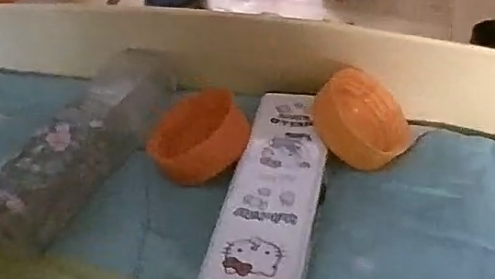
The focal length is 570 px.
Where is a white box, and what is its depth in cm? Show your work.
Location: (265, 208)
Endpoints: (225, 197), (315, 216)
Size in pixels = √((315 - 225)² + (216 - 197)²) = 92 px
Real size ≈ 2.4 cm
Depth = focal length × real size / size in pixels = 570 × 2.4 / 92 = 14.9 cm
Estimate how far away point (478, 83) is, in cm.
16.3
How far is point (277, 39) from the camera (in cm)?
17.3
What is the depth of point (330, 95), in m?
0.166
